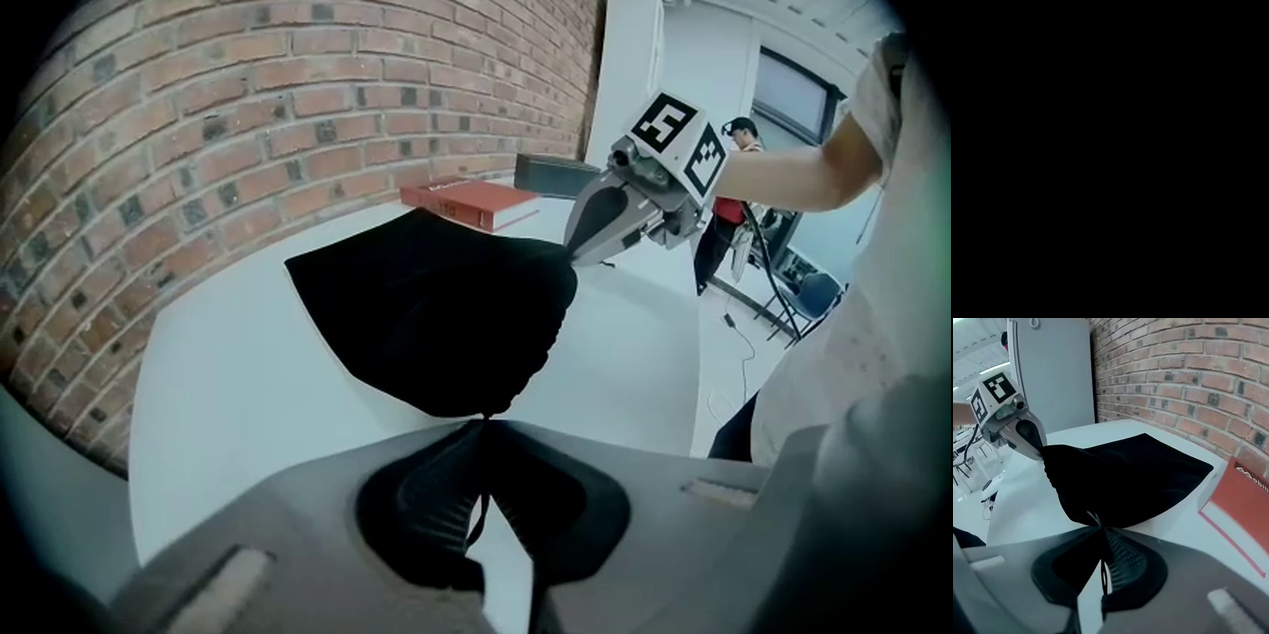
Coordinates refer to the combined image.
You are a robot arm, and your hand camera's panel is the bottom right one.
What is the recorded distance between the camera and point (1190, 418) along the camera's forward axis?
33.3 cm

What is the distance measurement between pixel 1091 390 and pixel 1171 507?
91.3 centimetres

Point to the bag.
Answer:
[1116, 478]

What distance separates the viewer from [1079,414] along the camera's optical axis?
75.8 centimetres

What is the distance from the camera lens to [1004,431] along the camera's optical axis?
0.142 meters

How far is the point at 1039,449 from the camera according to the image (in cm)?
20.1

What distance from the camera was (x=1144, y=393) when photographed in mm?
453

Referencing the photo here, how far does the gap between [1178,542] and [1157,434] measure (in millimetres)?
390

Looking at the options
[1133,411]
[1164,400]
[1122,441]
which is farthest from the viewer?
[1133,411]

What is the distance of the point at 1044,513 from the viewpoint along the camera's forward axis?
0.150 metres

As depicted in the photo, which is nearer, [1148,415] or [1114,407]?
[1148,415]

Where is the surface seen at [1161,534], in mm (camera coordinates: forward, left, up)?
(127, -66, -75)

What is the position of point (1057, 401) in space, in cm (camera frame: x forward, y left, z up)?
(61.9, 36.3, 51.1)

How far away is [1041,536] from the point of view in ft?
0.399

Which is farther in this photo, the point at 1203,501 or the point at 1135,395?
the point at 1135,395

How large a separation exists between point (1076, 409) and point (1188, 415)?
72.7 cm

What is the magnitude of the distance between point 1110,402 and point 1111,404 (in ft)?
0.087

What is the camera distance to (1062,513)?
0.497ft
